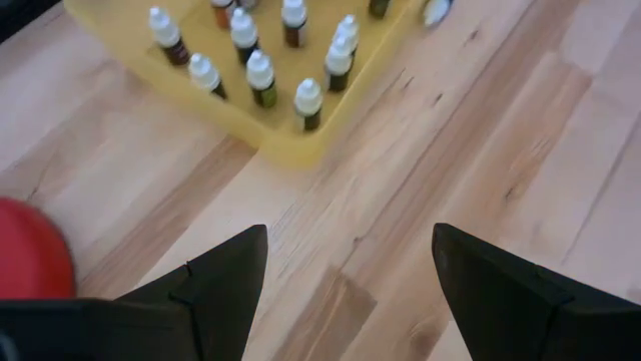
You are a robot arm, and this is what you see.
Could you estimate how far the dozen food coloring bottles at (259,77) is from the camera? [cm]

21.9

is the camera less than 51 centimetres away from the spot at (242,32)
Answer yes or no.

Yes.

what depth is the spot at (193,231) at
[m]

0.222

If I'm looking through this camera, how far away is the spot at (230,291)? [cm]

7.6

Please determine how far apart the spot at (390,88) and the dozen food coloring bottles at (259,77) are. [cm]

10.6

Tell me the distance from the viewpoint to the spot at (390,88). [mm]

262

